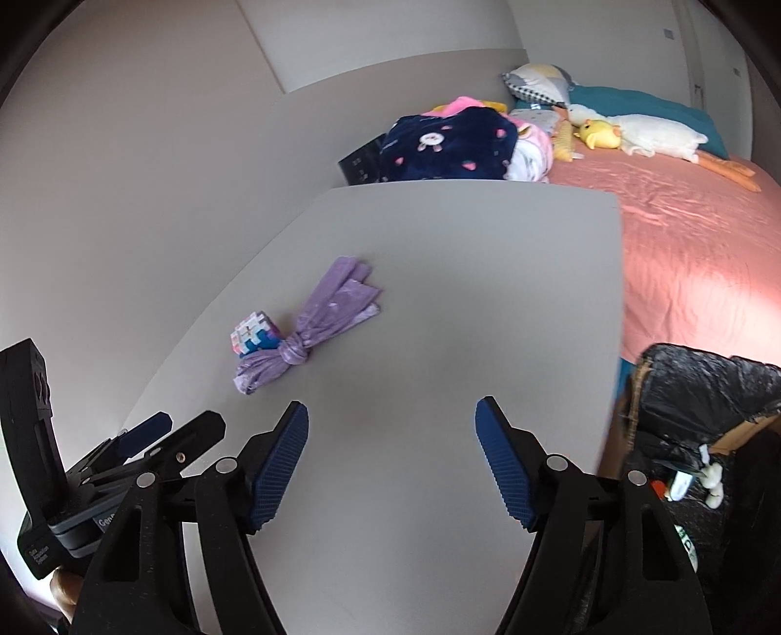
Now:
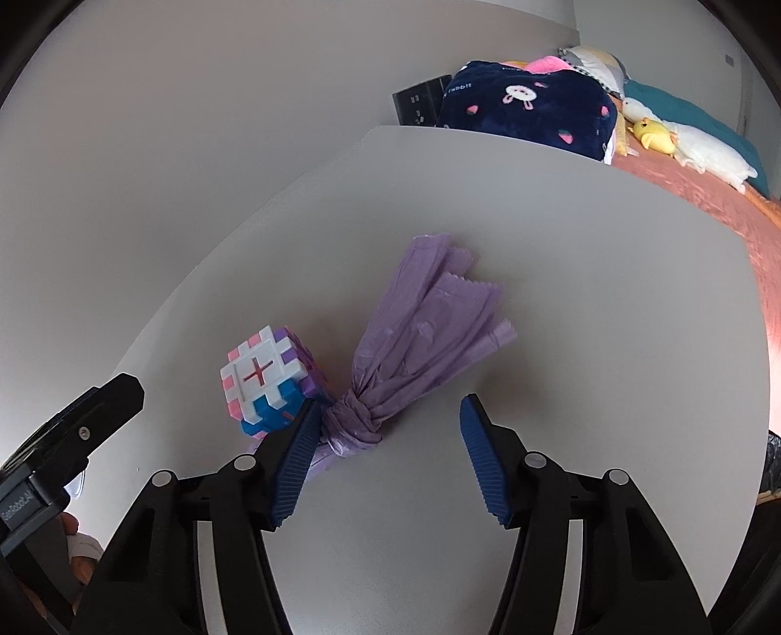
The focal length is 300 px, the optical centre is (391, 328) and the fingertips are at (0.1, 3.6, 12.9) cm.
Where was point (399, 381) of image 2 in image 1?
[319, 329]
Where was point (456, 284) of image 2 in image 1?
[355, 285]
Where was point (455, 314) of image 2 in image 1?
[352, 300]
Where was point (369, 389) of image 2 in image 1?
[304, 331]
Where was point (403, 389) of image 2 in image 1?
[320, 333]
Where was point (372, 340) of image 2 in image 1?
[307, 309]
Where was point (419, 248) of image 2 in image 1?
[340, 263]
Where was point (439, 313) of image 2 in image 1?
[343, 299]
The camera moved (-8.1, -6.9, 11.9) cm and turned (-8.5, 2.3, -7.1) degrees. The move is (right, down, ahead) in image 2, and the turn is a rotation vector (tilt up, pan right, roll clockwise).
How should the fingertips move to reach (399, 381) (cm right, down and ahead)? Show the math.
Same point in image 1: (319, 329)
Lens distortion: small
Corrected for the turn = (319, 329) rotated by (8.5, -2.3, 7.1) degrees = (308, 274)
Shift in y = 274 - 381 = -107 px
Pixels from centre = 274 - 328 = -54 px
Depth = (focal length * move down - pixels from centre * move ahead) / shift = (300 * (-6.9) - (-54) * 11.9) / (-107) = (-2070 - (-642.6)) / (-107) = -1427.4 / (-107) = 13.3 cm
Right of the camera = (x - centre x) * depth / focal length = (399 - 391) * 13.3 / 300 = 0.4 cm
Down from the camera = (y - centre y) * depth / focal length = (381 - 328) * 13.3 / 300 = 2.3 cm
Offset = (right, down, depth) - fingertips = (0.4, 2.3, 13.3) - (0.1, 3.6, 12.9) = (0.3, -1.3, 0.4) cm
Between the fingers? maybe
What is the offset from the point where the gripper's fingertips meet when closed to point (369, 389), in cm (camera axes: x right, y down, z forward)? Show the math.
Same point in image 1: (304, 331)
Lens distortion: small
Corrected for the turn = (304, 331) rotated by (8.5, -2.3, 7.1) degrees = (293, 274)
Shift in y = 274 - 389 = -115 px
Pixels from centre = 274 - 328 = -54 px
Depth = (focal length * move down - pixels from centre * move ahead) / shift = (300 * (-6.9) - (-54) * 11.9) / (-115) = (-2070 - (-642.6)) / (-115) = -1427.4 / (-115) = 12.4 cm
Right of the camera = (x - centre x) * depth / focal length = (369 - 391) * 12.4 / 300 = -0.9 cm
Down from the camera = (y - centre y) * depth / focal length = (389 - 328) * 12.4 / 300 = 2.5 cm
Offset = (right, down, depth) - fingertips = (-0.9, 2.5, 12.4) - (0.1, 3.6, 12.9) = (-1.0, -1.1, -0.5) cm
Between the fingers? maybe
